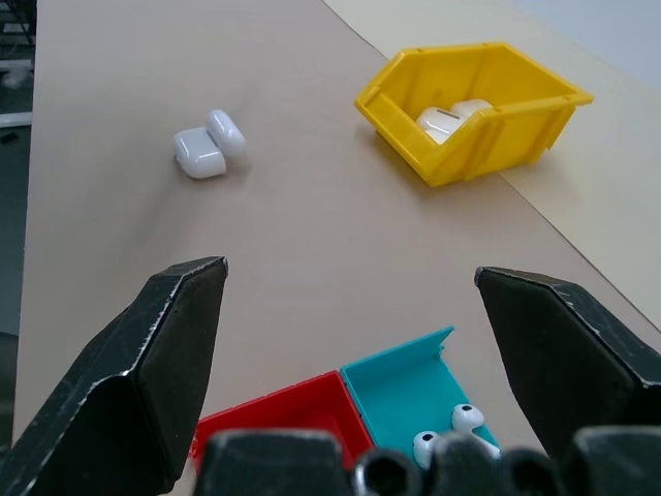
How far would I have to move to get from the open case at (211, 145) to the bin at (475, 141) in a straight line, in centimeters?

20.2 cm

is the open case at (211, 145) more distant from the lens than the point at (344, 54)
(yes/no)

no

What's the 3D distance the point at (25, 407) to the point at (345, 228), in centimeters?

21.0 cm

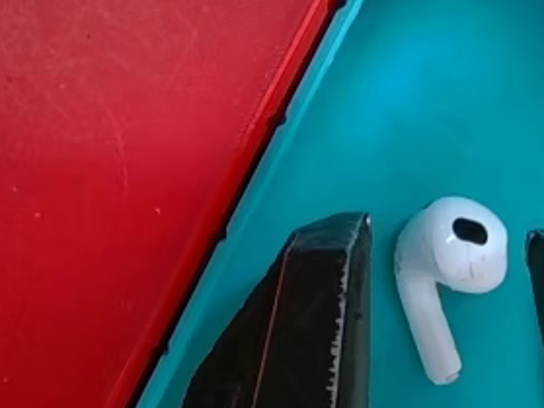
How far would I have to move to get from the point at (86, 178) to the point at (504, 96) in a straight line, in centimeters?

6.8 cm

is the point at (322, 319) more distant from the lens than the point at (86, 178)
(yes/no)

no

What's the 3D distance the point at (231, 375) to the point at (141, 336), in centimeters?

5.7 cm

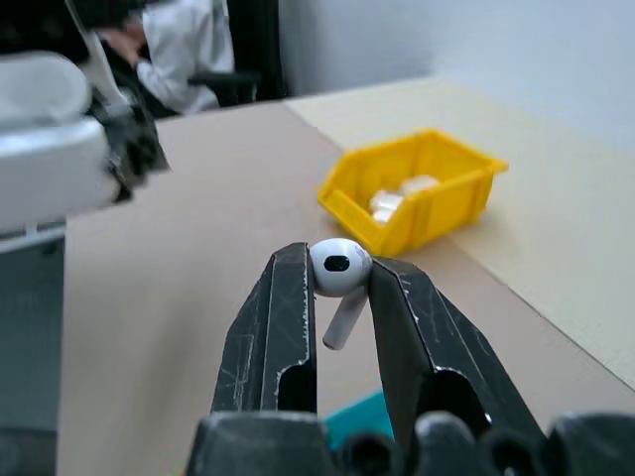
How far would I have to move to get from the point at (97, 30) to the point at (482, 247) in a straight line, in centimeters?

37.5 cm

is the point at (482, 247) more distant from the lens than the point at (334, 281)
(yes/no)

yes

What's the 3D distance the point at (334, 281) to the point at (228, 345), in centimeters?

3.8 cm

